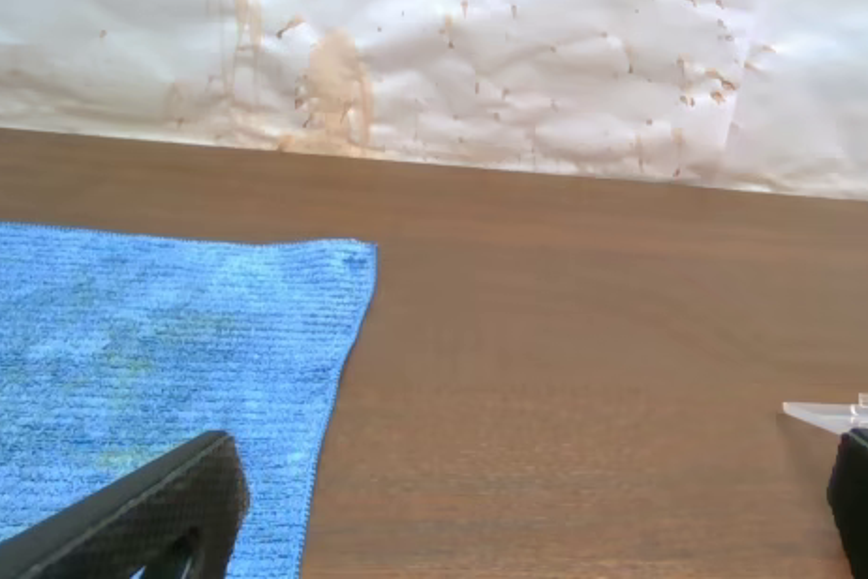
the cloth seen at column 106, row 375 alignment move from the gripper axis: left: 23.0 cm / down: 12.9 cm
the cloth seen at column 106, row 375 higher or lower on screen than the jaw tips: higher
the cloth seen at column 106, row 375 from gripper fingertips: 31.3 cm
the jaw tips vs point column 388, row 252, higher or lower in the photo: lower
